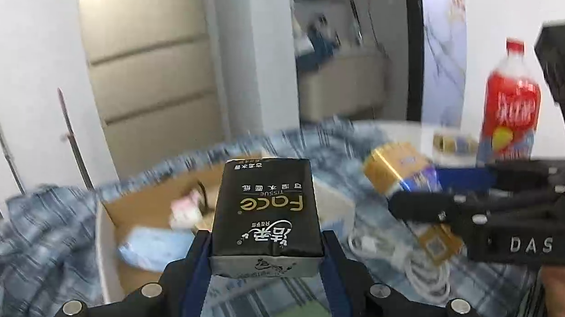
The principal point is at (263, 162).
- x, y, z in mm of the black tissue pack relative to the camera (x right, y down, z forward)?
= (0, 22, 119)
